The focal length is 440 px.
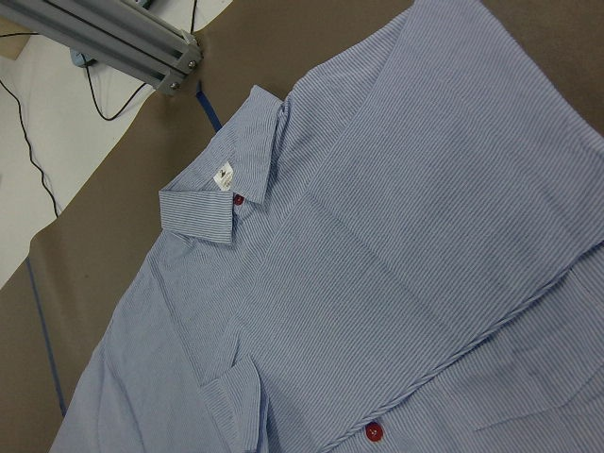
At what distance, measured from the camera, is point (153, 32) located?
0.436 meters

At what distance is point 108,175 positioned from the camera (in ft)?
1.870

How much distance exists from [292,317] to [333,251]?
7.1 centimetres

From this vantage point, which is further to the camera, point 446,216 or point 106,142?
point 106,142

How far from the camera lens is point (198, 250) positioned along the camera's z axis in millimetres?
462

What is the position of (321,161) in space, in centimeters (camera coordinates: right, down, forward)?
(1.6, -5.7, 39.4)

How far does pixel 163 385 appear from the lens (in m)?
0.465

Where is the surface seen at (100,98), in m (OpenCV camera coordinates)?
(-0.371, -0.232, 0.798)

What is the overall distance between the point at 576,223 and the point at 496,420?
13.5cm

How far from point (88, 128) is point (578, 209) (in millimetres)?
802

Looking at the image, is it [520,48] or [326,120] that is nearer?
[520,48]

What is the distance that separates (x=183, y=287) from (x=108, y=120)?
1.489 feet

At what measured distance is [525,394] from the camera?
0.892 ft

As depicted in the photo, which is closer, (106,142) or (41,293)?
(41,293)

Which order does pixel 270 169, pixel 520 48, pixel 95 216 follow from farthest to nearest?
pixel 95 216 > pixel 270 169 > pixel 520 48

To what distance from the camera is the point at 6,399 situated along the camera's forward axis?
648 millimetres

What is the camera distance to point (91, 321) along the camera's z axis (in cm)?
55.3

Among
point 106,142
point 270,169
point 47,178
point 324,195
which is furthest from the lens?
point 47,178

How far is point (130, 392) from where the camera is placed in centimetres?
49.4

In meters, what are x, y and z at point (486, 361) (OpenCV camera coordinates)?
(0.120, 0.090, 0.286)

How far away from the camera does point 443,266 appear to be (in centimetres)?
31.4

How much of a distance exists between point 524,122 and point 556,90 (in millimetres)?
26

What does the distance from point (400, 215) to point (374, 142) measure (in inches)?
2.62
